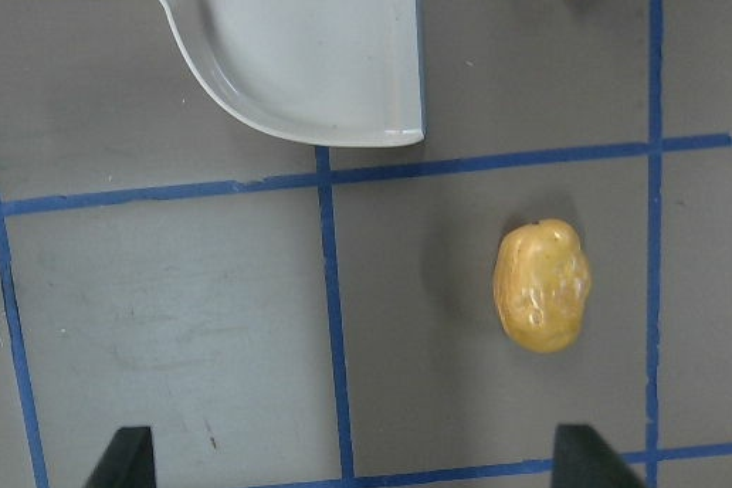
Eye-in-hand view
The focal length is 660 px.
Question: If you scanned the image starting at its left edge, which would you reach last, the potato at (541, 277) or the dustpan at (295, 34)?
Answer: the potato

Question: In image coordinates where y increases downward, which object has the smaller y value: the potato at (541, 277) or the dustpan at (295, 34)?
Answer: the dustpan

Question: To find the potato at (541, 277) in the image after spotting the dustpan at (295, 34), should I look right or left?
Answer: right

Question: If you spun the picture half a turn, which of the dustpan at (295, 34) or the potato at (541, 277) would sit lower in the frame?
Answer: the dustpan

